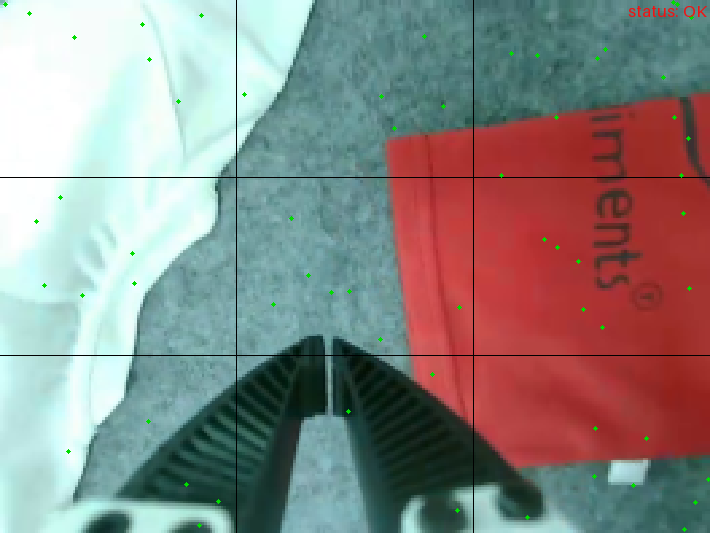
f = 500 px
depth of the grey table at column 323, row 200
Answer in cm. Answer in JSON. {"answer_cm": 22}
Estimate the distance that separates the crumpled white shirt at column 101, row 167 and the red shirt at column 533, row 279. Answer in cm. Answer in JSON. {"answer_cm": 18}
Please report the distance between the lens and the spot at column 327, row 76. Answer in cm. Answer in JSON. {"answer_cm": 21}
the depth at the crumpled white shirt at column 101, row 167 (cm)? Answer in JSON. {"answer_cm": 19}
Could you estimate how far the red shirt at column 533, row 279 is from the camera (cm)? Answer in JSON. {"answer_cm": 22}
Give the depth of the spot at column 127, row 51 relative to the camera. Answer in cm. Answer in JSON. {"answer_cm": 17}
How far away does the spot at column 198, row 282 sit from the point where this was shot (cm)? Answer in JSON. {"answer_cm": 23}
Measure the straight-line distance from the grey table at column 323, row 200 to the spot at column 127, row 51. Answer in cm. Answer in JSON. {"answer_cm": 9}
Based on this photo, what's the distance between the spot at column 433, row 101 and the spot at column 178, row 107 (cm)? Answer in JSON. {"answer_cm": 10}
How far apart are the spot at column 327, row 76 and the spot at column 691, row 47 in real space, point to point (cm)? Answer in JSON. {"answer_cm": 14}
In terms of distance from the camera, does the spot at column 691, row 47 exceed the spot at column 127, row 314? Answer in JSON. {"answer": false}
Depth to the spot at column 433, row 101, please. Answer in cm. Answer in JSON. {"answer_cm": 21}
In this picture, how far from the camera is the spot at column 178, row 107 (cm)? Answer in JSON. {"answer_cm": 19}
